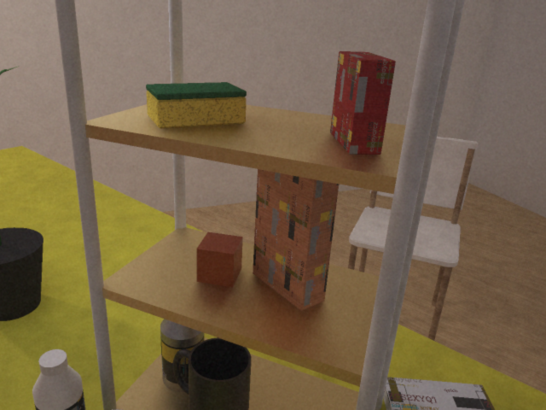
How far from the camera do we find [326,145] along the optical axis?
430 millimetres

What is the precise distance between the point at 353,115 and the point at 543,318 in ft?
7.918

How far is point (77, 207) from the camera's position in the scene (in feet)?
4.035

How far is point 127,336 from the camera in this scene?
77.0 cm

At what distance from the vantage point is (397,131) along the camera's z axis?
0.495 metres

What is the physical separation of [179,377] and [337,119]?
1.340ft

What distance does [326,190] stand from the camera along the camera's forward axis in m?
0.474

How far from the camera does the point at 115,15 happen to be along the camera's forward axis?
2.622 meters

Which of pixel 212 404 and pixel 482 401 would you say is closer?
pixel 212 404

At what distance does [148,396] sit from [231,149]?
16.51 inches

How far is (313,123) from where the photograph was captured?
509 millimetres

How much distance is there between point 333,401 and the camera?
658 mm

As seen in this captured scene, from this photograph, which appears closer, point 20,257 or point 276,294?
point 276,294

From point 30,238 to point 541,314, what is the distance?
241.7 centimetres

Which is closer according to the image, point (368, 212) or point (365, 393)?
point (365, 393)

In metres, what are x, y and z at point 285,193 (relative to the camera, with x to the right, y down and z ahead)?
(0.013, -0.012, 0.498)

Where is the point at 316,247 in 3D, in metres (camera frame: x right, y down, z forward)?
(0.046, 0.045, 0.496)

